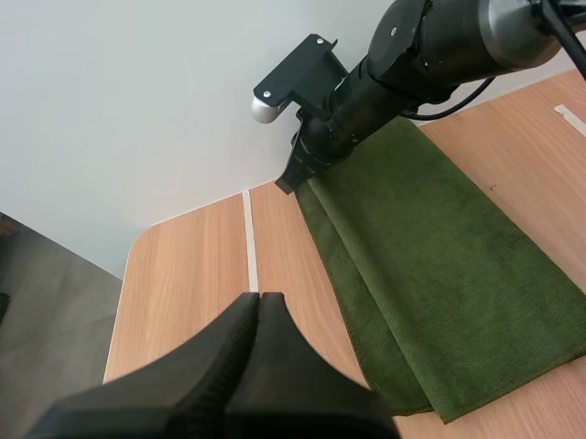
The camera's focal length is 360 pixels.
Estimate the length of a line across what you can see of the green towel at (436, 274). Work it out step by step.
Physical size ~ 21.6 cm
Opposite edges: (350, 336), (510, 221)
Size in pixels = sqrt((510 - 350)**2 + (336 - 221)**2) = 197 px
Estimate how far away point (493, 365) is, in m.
0.317
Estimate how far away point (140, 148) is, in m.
0.479
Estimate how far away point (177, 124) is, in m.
0.460
